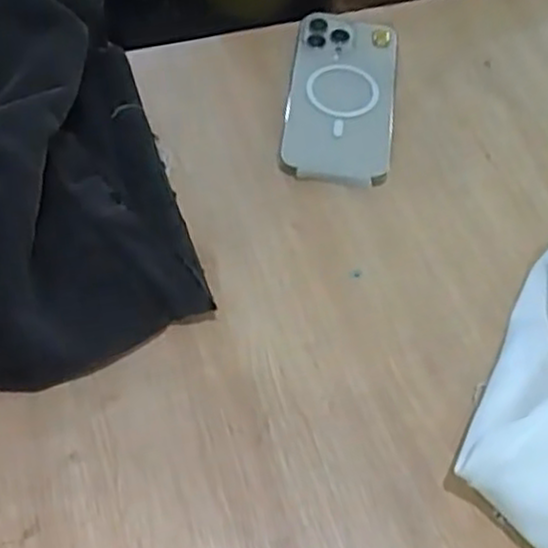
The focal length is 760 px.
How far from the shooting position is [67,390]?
433 mm

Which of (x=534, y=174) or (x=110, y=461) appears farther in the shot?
(x=534, y=174)

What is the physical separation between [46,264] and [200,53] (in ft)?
0.77

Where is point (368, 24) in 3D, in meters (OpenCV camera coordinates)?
(0.076, -0.201, 0.612)

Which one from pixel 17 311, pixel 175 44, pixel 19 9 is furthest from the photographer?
pixel 175 44

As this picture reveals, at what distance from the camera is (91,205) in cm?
47.0

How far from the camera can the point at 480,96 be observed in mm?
571

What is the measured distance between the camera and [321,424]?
0.43m

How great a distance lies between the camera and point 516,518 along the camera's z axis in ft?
1.24

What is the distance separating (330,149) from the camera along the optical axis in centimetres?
53.4

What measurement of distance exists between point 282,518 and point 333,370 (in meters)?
0.09

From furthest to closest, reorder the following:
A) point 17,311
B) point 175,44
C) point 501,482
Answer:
1. point 175,44
2. point 17,311
3. point 501,482

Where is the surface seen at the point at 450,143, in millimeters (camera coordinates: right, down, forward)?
(128, -95, 548)

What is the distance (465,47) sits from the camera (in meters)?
0.60

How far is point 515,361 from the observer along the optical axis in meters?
0.45

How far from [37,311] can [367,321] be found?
19.6cm

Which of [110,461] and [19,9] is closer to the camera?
[110,461]

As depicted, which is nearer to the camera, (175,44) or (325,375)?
(325,375)

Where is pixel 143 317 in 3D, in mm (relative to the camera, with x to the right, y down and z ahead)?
(-76, 26, 445)

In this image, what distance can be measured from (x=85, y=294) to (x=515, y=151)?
32.1cm

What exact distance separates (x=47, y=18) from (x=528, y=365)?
37.8 centimetres

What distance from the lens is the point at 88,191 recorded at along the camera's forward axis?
480 millimetres

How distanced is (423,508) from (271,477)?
84 mm
